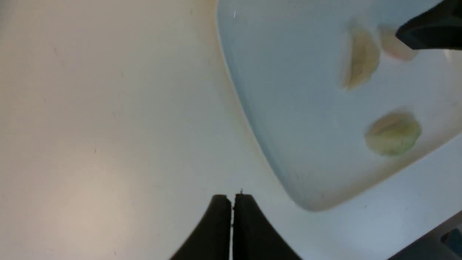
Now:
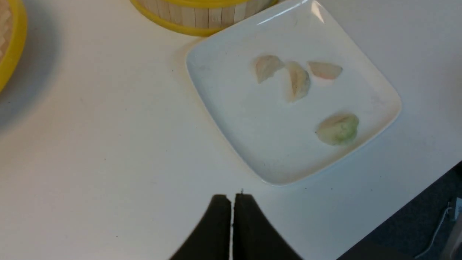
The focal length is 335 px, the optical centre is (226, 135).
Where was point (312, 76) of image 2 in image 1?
[381, 52]
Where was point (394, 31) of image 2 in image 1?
out of view
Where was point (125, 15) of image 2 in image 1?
out of view
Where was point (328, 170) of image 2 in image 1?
[368, 183]
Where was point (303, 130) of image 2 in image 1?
[352, 129]
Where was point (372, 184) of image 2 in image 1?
[411, 203]
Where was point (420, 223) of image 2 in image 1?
hidden
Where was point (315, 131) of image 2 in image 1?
[365, 134]
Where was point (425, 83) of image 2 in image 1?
out of view
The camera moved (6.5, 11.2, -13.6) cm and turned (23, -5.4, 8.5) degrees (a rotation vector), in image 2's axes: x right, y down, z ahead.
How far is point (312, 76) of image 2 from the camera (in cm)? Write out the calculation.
Same point in image 1: (381, 52)
Lens distortion: small
With the camera's turn undone = (381, 52) rotated by (-23, 5.4, -8.5) degrees = (411, 163)
Disparity in x = 411 - 312 = 99 px
Pixels from centre = 411 - 226 = 185 px
Depth = (focal length · move right - pixels from centre · move ahead) / disparity = (335 · 6.5 - 185 · (-13.6)) / 99 = (2177.5 - (-2516)) / 99 = 4693.5 / 99 = 47.4 cm
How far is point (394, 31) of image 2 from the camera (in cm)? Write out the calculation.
Same point in image 1: out of view, so can't triangulate
Estimated depth ≈ 51.9 cm
